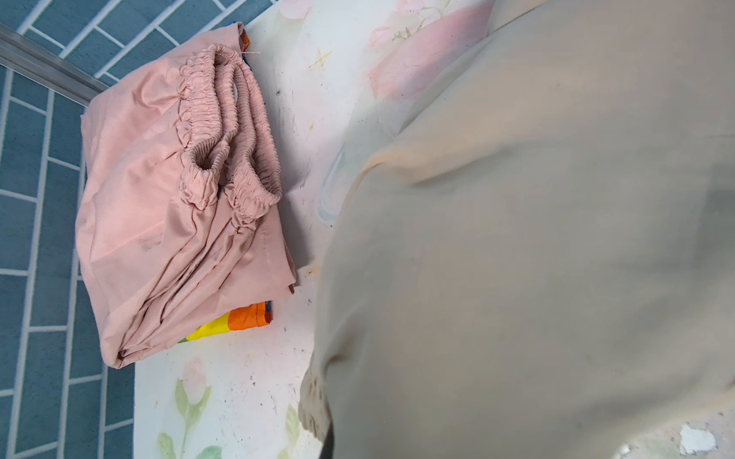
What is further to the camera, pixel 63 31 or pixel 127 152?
pixel 63 31

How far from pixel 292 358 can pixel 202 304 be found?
0.324 ft

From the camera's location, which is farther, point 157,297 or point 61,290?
point 61,290

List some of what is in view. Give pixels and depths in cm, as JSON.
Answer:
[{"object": "rainbow shorts", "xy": [238, 321], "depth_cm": 27.6}]

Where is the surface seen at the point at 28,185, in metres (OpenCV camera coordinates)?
(-0.454, -0.057, 0.367)

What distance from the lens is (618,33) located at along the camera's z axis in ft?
0.570

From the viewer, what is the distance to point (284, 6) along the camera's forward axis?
1.205ft

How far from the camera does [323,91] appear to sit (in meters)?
0.315

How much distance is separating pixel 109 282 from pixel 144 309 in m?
0.039

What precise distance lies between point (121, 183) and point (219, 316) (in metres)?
0.142

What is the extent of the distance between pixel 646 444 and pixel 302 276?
0.856 feet

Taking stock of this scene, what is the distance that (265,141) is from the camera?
0.281 meters

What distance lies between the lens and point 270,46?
36.2 centimetres

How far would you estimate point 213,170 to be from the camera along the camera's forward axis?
0.224 metres

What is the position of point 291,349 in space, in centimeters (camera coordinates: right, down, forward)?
(-7.3, 10.7, 26.3)

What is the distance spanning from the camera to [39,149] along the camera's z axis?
1.268 feet

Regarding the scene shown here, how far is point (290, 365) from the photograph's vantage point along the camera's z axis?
0.852ft

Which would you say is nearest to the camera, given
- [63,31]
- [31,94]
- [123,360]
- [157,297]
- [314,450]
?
[314,450]
